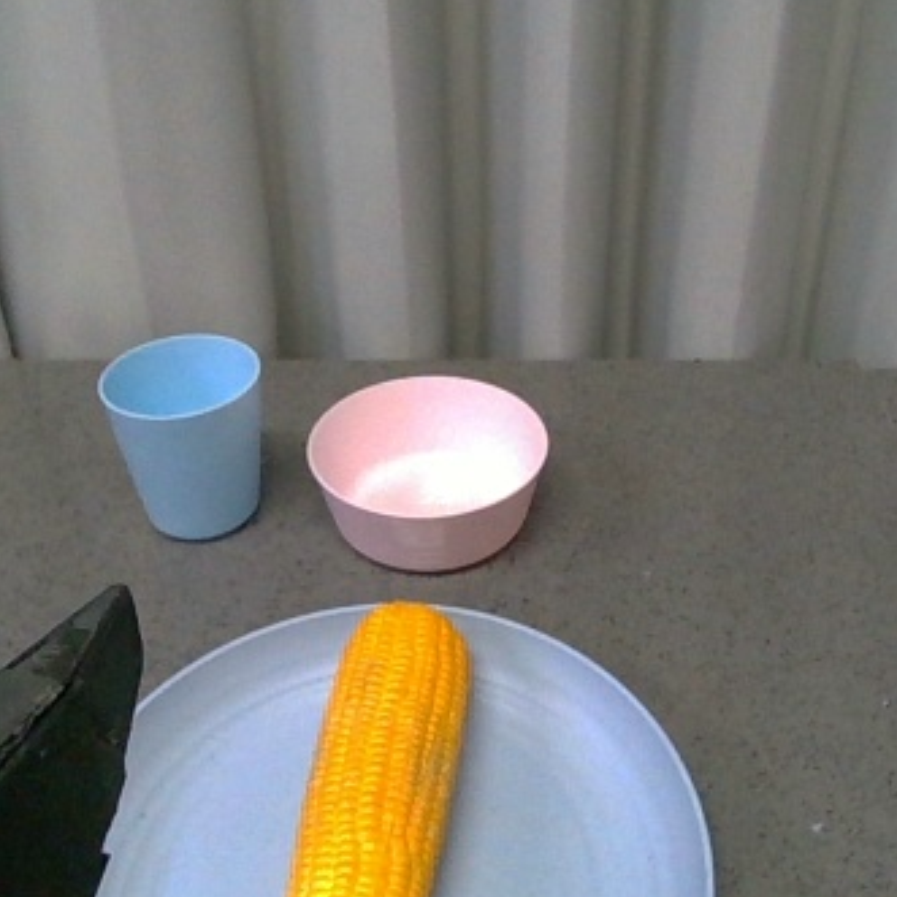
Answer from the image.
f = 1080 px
1. After a 6.5 inches push forward along its pointing axis, is the end effector still shy of the cup at column 199, row 486? Answer yes or no.
yes
2. I need the offset from my fingertips to the corn along my own left/right, up/down and forward/back axes.
left by 1.6 inches, down by 9.1 inches, forward by 6.1 inches
3. How much left-right adjustment before the fingers are lined up with the cup at column 199, row 486?
left by 5.6 inches
